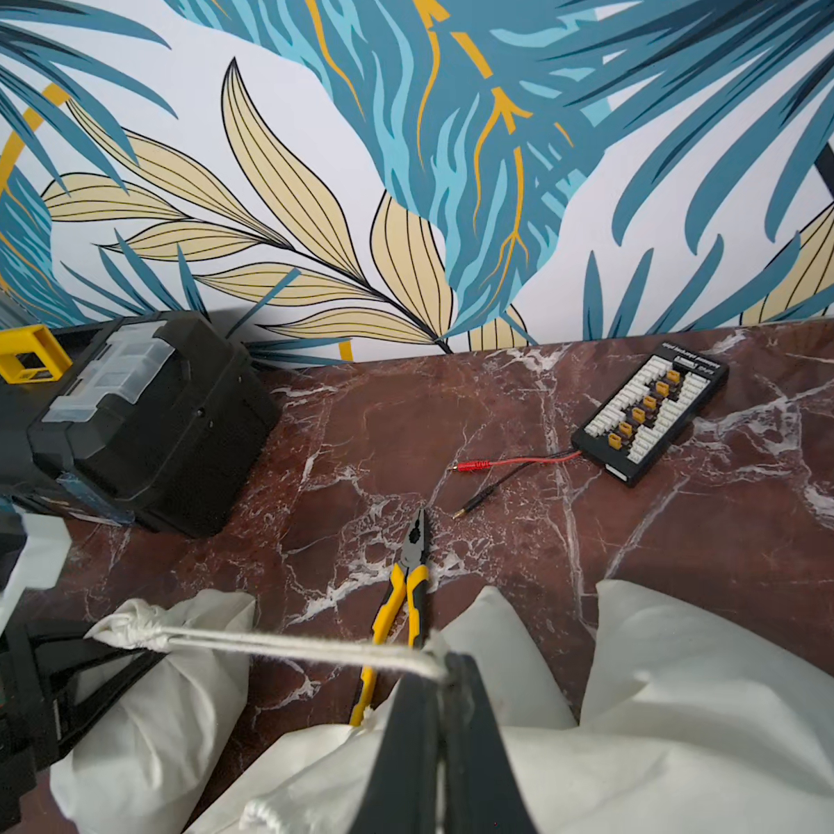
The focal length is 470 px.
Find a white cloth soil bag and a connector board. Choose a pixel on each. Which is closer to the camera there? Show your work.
White cloth soil bag: pixel (127, 783), depth ~ 30.1 cm
Connector board: pixel (641, 418), depth ~ 43.1 cm
Depths: 30.1 < 43.1
Closer to the camera: white cloth soil bag
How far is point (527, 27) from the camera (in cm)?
35.6
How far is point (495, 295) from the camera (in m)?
0.538
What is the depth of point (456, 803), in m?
0.062
